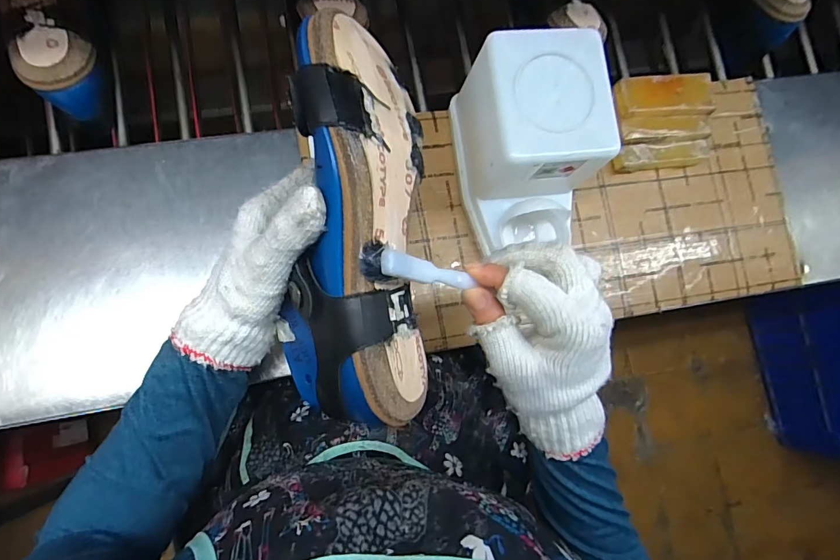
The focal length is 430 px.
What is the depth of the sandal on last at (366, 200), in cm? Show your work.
Opposite edges: (345, 13), (353, 421)
Physical span across the view ≈ 23.5 cm
Span in the image = sqrt((353 - 345)^2 + (421 - 13)^2) = 408 px
Distance from the camera = focal length * physical span / span in the image = 430 * 23.5 / 408 = 24.8 cm
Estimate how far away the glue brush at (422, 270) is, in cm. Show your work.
Opposite edges: (360, 270), (475, 282)
Physical span across the view ≈ 6.5 cm
Span in the image = sqrt((475 - 360)^2 + (282 - 270)^2) = 116 px
Distance from the camera = focal length * physical span / span in the image = 430 * 6.5 / 116 = 24.1 cm
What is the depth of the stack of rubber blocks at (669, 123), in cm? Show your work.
Opposite edges: (615, 108), (715, 108)
Physical span across the view ≈ 9.9 cm
Span in the image = 715 - 615 = 100 px
Distance from the camera = focal length * physical span / span in the image = 430 * 9.9 / 100 = 42.6 cm
